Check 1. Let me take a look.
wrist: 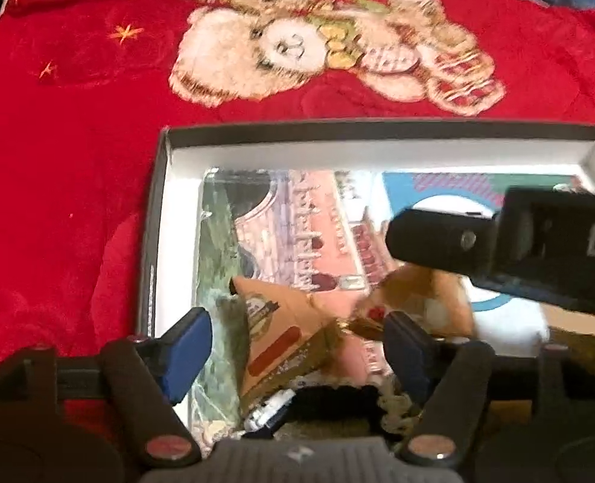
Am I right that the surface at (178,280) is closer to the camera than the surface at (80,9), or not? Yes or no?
yes
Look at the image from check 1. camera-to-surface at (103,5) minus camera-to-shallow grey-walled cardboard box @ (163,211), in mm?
155
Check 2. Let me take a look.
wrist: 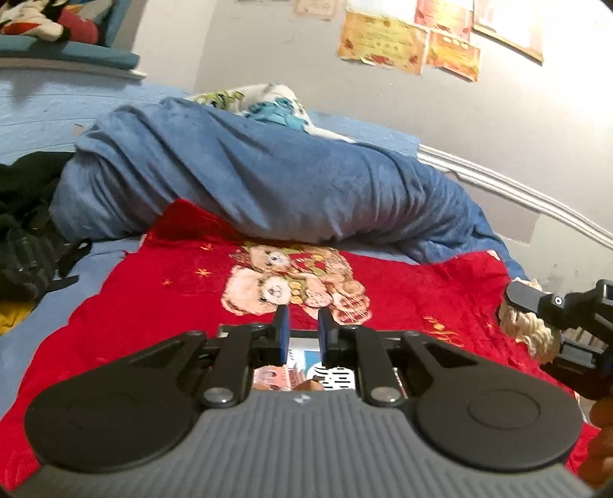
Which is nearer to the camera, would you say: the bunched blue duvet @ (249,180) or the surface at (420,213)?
bunched blue duvet @ (249,180)
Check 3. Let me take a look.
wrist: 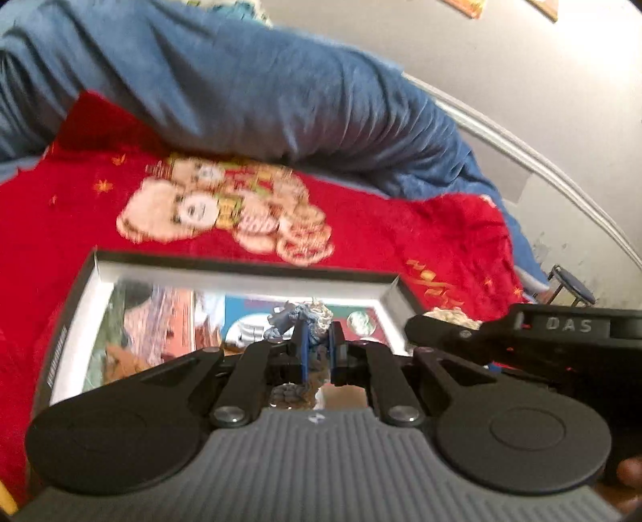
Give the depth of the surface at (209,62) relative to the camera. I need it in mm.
393
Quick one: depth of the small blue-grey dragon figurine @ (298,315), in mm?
149
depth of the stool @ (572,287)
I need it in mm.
992
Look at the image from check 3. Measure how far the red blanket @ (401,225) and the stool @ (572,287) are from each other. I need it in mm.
1113
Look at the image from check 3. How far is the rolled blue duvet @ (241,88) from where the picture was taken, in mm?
430
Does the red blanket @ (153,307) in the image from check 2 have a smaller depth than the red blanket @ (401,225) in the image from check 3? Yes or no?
yes
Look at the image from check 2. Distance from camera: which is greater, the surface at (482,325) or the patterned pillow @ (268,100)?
patterned pillow @ (268,100)
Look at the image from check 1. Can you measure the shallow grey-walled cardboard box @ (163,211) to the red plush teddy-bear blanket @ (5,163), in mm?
124
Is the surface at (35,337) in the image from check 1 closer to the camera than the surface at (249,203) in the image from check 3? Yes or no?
yes
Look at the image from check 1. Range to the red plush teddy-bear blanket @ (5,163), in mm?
240
